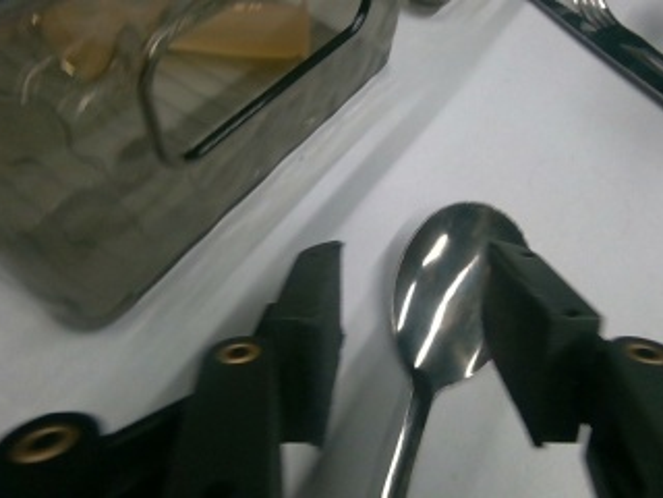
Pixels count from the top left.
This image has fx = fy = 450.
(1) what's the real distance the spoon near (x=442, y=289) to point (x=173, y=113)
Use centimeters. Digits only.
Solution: 10.8
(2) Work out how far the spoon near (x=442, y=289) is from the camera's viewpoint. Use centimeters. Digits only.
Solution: 11.4
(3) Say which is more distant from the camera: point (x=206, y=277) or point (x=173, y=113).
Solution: point (x=173, y=113)
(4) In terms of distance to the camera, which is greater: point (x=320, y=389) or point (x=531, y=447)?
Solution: point (x=531, y=447)
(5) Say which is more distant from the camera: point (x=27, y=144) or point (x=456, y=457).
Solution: point (x=456, y=457)
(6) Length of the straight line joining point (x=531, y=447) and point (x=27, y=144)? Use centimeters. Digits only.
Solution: 12.4
